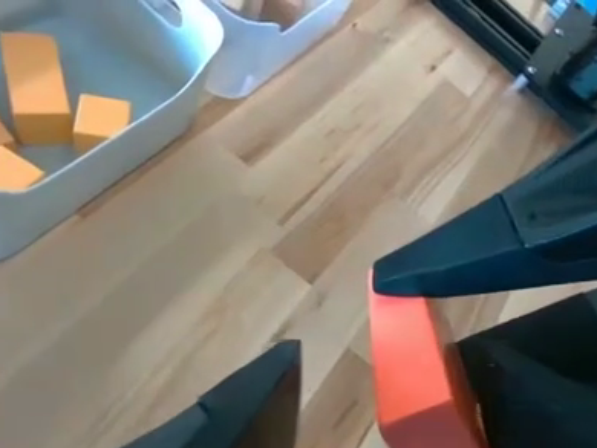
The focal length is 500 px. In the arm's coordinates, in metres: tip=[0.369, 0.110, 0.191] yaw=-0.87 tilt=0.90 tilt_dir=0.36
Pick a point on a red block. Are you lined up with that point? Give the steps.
Red block: pixel (427, 401)
Where the gripper would land if lowered vertically: (396, 366)
Gap right in the image ≈ -0.003 m
Gap up in the image ≈ -0.012 m
Image right, in the arm's axes = (cos(yaw), sin(yaw)) = (cos(-0.87), sin(-0.87)) = (0.645, -0.764)
Image up, in the arm's axes = (-sin(yaw), cos(yaw)) = (0.764, 0.645)
Move = gap right × image right + gap up × image up = -0.003 × (0.645, -0.764) + (-0.012) × (0.764, 0.645) = (-0.011, -0.005) m
Target = tip + move = (0.369, 0.110) + (-0.011, -0.005) = (0.358, 0.105) m
Distance to move = √((-0.011)² + (-0.005)²) = 0.012 m
Lined up (within 0.02 m)? 0.012 < 0.02, so yes
